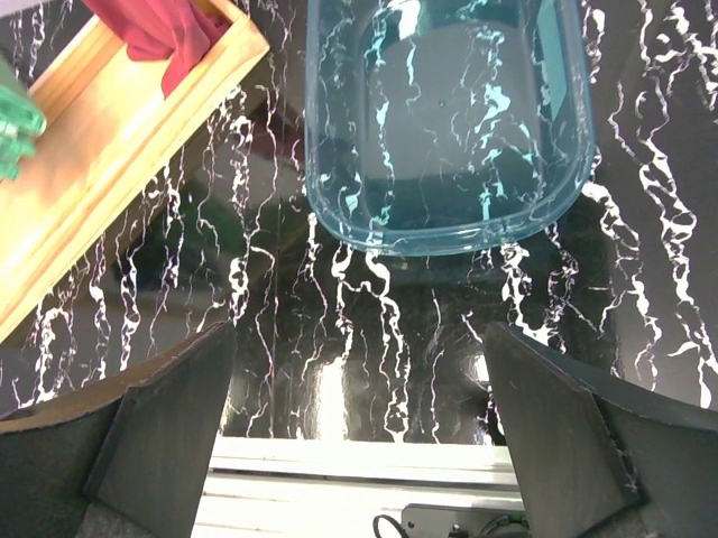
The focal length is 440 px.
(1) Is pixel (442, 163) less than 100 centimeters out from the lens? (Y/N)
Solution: Y
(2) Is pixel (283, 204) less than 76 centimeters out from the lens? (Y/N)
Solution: Y
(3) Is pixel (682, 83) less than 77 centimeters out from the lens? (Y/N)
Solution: Y
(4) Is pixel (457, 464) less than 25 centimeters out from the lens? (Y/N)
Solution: N
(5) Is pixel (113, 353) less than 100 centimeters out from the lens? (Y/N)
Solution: Y
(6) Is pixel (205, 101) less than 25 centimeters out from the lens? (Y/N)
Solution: N
